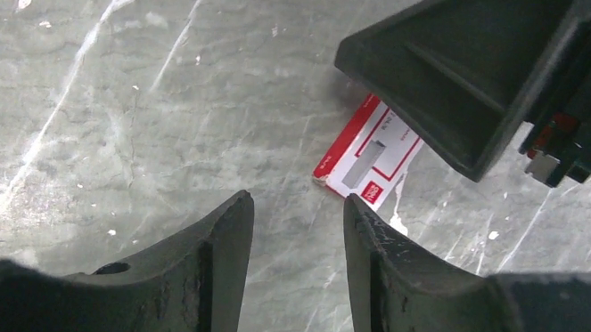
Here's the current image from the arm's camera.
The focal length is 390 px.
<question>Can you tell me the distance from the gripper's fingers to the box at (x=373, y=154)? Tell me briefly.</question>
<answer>The straight-line distance between the gripper tips and the box at (x=373, y=154) is 2.6 in.</answer>
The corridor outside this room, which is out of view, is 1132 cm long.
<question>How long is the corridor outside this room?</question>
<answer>The corridor outside this room is 1132 cm long.</answer>
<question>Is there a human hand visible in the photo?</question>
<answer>No, there is no human hand visible in the photo.</answer>
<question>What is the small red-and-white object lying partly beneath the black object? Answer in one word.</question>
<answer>Box</answer>
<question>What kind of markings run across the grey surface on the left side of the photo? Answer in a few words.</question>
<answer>White streaks and specks</answer>
